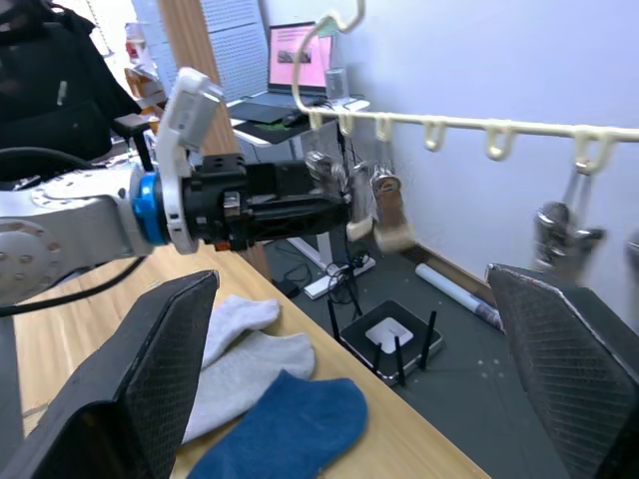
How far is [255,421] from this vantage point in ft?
1.119

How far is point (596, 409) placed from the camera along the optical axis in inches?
2.56

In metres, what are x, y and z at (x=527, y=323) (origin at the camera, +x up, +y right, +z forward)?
(-0.019, 0.046, 0.086)

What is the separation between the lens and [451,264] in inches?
53.23

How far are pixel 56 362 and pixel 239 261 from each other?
10.01 inches

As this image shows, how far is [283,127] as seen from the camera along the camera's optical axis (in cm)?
116.4

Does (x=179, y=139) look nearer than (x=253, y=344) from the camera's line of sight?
Yes

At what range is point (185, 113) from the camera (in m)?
0.229

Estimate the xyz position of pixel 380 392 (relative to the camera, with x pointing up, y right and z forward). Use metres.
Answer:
(-0.142, 0.056, 0.361)

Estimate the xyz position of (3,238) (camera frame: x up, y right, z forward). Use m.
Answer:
(0.001, -0.174, 0.212)

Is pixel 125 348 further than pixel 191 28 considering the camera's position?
No

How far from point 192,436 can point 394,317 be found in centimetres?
95.6

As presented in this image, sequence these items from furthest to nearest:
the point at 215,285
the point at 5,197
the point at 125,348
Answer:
the point at 5,197, the point at 215,285, the point at 125,348

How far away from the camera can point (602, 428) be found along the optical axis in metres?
0.064

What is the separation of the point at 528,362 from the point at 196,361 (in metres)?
0.074

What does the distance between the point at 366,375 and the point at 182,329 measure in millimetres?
325

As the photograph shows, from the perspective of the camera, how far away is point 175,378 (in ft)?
0.246

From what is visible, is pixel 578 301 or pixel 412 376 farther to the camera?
pixel 412 376

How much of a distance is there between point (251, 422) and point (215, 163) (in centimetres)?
22.6

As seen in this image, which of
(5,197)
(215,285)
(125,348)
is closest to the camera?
(125,348)

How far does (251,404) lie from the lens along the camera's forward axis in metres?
0.357

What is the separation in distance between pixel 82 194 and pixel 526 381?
9.82 inches

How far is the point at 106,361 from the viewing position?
6.4 centimetres
